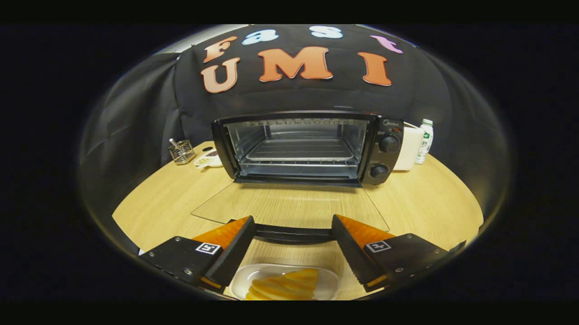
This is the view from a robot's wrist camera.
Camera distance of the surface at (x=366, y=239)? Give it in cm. 9.1 centimeters from the camera.
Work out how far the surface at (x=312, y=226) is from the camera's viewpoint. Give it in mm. Close to 235 millimeters.
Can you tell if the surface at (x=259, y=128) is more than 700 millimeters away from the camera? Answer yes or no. No.
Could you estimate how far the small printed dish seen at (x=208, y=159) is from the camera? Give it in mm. The depth is 475 millimeters.
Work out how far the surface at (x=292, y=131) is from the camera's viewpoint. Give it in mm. 466 millimeters.
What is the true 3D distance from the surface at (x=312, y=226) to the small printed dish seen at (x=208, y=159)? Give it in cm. That's roughly 44.6 centimeters.
